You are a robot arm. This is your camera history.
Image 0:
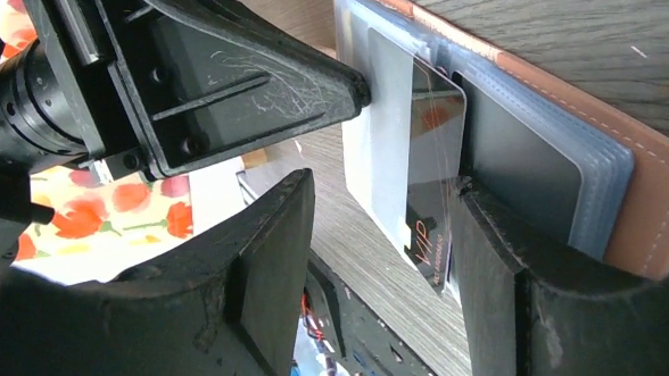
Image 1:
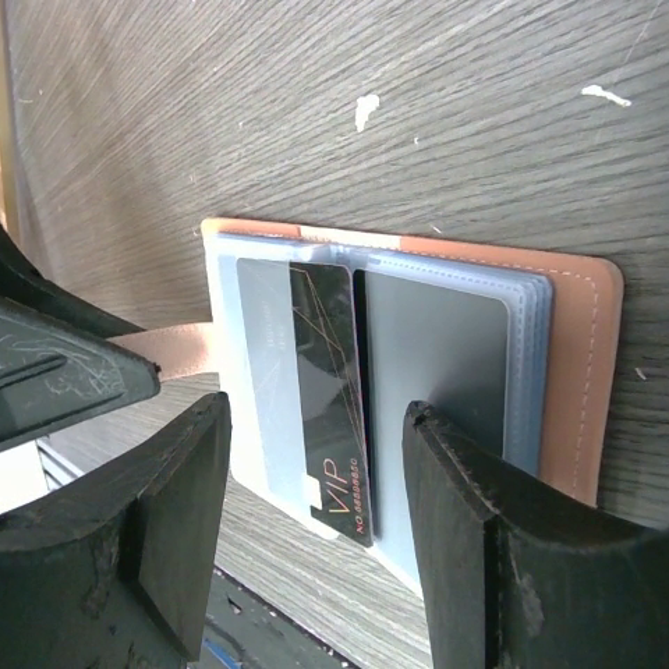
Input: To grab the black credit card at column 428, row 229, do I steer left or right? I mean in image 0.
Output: Right
